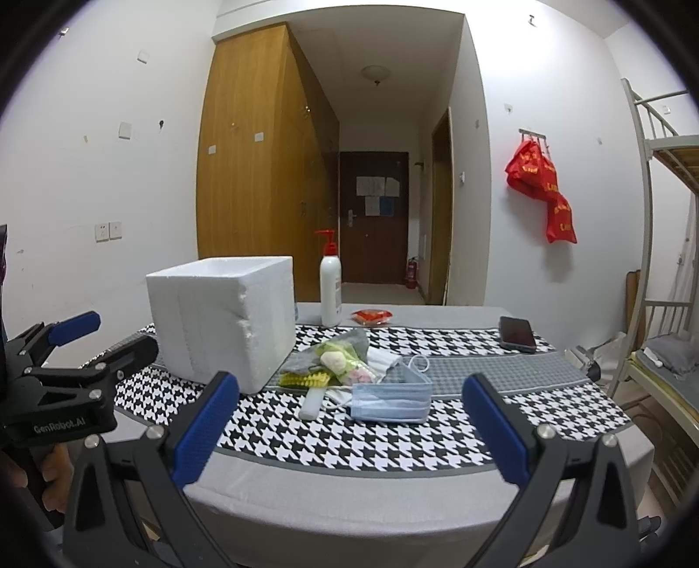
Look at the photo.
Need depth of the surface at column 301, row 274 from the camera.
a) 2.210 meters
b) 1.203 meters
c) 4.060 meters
a
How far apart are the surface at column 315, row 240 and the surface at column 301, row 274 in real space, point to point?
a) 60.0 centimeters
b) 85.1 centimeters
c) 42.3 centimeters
a
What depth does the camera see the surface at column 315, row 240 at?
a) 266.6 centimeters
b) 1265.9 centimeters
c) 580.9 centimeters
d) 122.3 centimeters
a
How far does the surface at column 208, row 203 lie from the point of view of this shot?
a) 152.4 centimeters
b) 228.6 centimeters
a
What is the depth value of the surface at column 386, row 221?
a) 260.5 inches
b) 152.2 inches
b
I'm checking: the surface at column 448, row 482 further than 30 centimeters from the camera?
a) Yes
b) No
b
